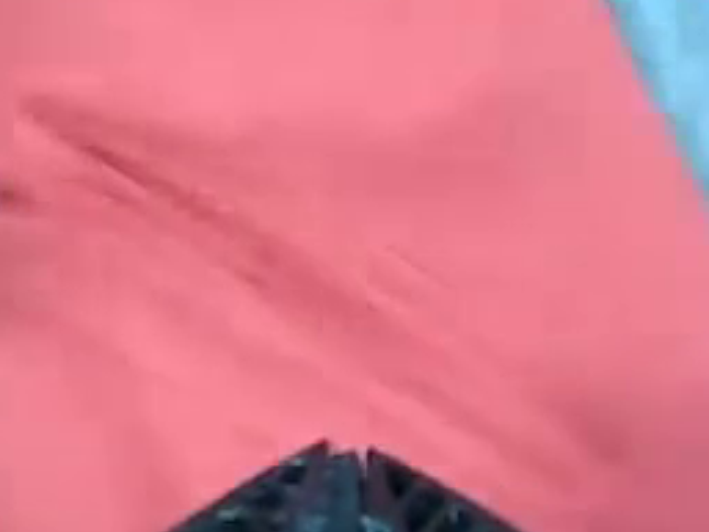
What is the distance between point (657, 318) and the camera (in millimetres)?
206

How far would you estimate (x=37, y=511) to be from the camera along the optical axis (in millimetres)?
207

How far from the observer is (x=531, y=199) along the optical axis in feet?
0.654

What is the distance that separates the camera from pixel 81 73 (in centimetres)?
19.1

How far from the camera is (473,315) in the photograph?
203 millimetres

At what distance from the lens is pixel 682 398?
0.692 ft

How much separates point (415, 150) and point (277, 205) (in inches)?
0.91

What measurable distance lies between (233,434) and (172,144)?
0.048 meters

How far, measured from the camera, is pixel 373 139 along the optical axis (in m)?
0.196

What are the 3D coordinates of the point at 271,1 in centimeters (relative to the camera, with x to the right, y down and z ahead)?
(-1.2, -3.9, 19.0)

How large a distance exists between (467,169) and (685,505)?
7.3 centimetres

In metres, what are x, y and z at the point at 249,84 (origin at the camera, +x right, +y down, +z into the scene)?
(-0.016, -0.028, 0.193)

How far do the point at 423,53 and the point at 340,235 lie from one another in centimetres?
3.1

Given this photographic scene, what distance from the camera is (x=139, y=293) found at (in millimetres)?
200

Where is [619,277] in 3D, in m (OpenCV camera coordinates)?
(0.044, 0.002, 0.204)

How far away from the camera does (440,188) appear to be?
198mm

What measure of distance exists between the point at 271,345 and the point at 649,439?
2.64 inches

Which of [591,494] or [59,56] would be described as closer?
[59,56]

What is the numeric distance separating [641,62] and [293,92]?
5.5 centimetres
